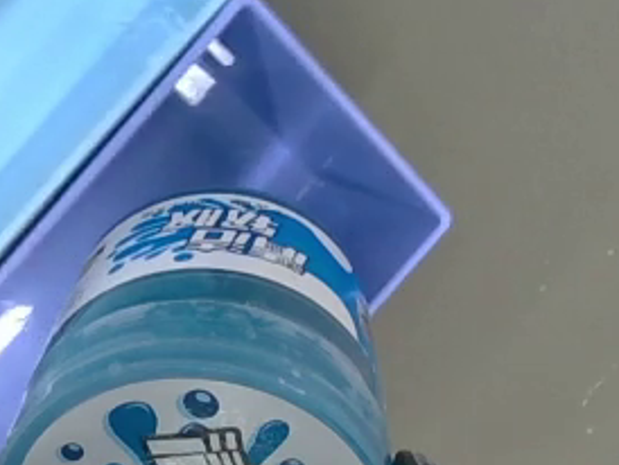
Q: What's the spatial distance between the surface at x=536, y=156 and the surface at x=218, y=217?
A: 17.5 centimeters
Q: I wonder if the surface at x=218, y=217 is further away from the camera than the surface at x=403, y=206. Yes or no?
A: no
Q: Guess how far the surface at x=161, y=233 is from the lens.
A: 15.3 centimeters
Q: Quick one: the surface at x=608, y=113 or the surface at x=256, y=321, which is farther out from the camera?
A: the surface at x=608, y=113
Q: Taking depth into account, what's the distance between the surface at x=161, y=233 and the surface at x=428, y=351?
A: 16.8 centimeters
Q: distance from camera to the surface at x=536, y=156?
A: 30.5 centimeters
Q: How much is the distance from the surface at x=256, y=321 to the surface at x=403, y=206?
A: 9.5 centimeters
